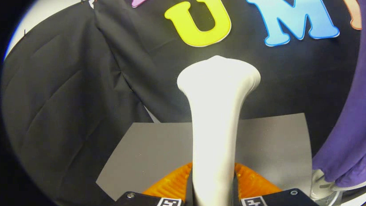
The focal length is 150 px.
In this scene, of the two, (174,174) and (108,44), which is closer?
(174,174)

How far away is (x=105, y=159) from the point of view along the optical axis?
2.654ft

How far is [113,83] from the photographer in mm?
853

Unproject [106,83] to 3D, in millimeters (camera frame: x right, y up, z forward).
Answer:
(-495, 133, 826)

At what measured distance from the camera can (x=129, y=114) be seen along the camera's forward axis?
3.025ft

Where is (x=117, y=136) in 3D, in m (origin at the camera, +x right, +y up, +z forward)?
(-0.443, -0.254, 0.875)

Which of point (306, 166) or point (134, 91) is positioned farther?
point (134, 91)

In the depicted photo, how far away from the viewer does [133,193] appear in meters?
0.072

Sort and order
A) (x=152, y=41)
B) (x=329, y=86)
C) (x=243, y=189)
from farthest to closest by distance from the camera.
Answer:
(x=152, y=41) > (x=329, y=86) > (x=243, y=189)

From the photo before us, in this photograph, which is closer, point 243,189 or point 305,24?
point 243,189

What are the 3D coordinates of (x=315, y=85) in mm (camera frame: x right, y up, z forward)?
(589, 93, 449)

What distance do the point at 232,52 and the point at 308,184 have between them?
641mm

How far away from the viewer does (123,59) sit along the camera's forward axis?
32.74 inches

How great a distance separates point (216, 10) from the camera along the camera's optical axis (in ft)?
1.660

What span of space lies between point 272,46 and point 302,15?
9.05 inches

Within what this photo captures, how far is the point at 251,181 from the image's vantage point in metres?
0.088

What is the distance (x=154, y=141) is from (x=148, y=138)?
0.033m

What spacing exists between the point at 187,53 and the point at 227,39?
0.702 ft

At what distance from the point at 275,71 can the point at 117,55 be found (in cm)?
91.1

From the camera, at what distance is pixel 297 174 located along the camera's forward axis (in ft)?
0.455

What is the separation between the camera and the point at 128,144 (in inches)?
17.38

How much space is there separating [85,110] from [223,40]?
34.95 inches

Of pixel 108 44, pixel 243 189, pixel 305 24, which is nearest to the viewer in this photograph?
pixel 243 189
